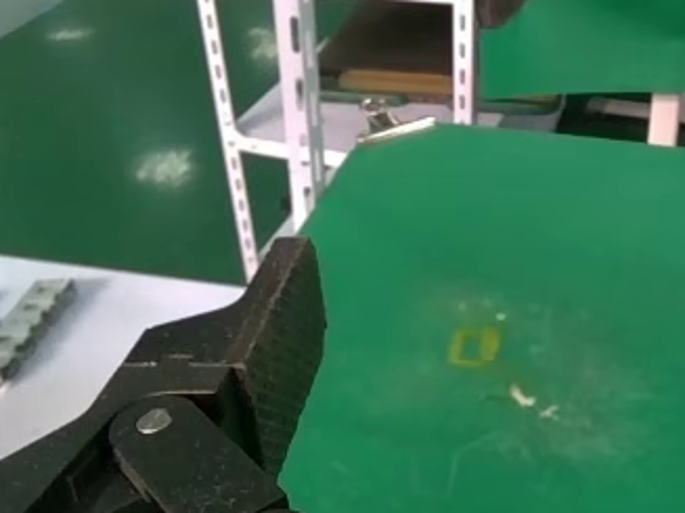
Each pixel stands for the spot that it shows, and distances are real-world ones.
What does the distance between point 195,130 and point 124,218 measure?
389 mm

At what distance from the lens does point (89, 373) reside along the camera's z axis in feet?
2.434

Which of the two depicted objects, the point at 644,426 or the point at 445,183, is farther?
the point at 445,183

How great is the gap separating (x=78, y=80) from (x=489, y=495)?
2482 mm

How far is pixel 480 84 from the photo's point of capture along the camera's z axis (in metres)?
1.462

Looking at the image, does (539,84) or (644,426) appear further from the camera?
(539,84)

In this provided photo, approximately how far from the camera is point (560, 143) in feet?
2.572

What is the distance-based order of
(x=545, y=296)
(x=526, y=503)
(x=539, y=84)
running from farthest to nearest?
(x=539, y=84)
(x=545, y=296)
(x=526, y=503)

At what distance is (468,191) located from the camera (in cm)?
73.3

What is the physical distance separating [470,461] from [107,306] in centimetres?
39.4

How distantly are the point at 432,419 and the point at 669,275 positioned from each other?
0.215 meters

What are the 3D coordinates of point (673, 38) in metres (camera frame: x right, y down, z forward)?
(0.492, -0.327, 1.287)

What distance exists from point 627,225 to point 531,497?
272 mm

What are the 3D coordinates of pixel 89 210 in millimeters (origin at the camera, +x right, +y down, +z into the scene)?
(-556, -109, 2235)

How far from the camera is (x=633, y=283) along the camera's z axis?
62.5 cm

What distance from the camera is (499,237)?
2.233ft

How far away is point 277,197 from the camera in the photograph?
2128mm

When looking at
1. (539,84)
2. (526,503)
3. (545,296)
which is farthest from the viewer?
(539,84)

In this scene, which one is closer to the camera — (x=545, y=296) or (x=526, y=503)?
(x=526, y=503)

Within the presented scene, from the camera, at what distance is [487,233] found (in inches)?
26.97

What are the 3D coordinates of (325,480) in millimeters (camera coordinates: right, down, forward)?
(-6, 121, 515)

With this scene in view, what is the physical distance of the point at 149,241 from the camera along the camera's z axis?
2133 millimetres

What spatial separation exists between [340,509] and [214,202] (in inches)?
69.88
